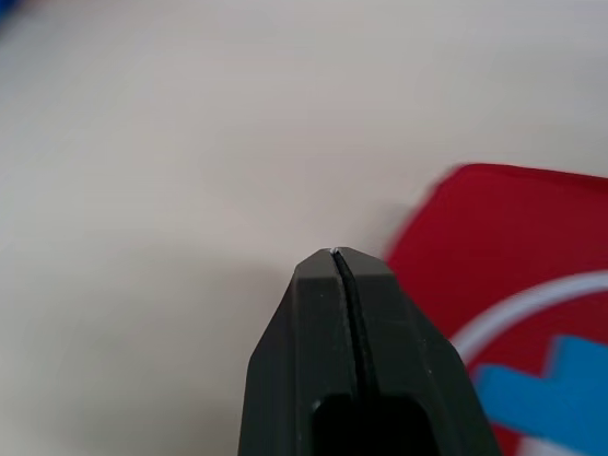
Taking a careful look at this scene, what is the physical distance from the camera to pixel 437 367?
0.200ft

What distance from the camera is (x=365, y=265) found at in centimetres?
7.8

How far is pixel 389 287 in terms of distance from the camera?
0.071 metres

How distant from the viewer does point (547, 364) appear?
0.322ft

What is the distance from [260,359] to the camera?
0.065 metres

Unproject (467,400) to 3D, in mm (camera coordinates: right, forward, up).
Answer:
(22, 59, -24)

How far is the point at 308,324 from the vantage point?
0.210ft

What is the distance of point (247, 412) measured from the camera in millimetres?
59

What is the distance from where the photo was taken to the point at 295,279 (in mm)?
74

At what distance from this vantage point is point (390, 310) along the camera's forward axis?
66 millimetres

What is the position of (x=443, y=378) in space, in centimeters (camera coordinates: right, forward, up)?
(1.9, 6.0, -2.1)
